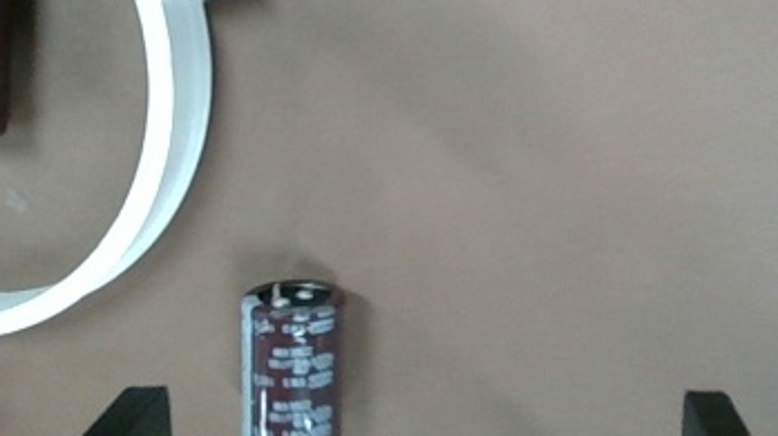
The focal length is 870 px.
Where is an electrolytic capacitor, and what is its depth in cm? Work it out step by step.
Location: (289, 372)
Edge pixels: (242, 371), (340, 371)
Size in the image = 340 - 242 = 98 px
True size: about 2.8 cm
Distance = focal length * true size / size in the image = 870 * 2.8 / 98 = 24.9 cm
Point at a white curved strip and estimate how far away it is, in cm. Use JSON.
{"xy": [175, 146], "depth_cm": 25.4}
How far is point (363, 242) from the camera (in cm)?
26.9
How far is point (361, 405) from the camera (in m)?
0.276
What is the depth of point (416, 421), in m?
0.275
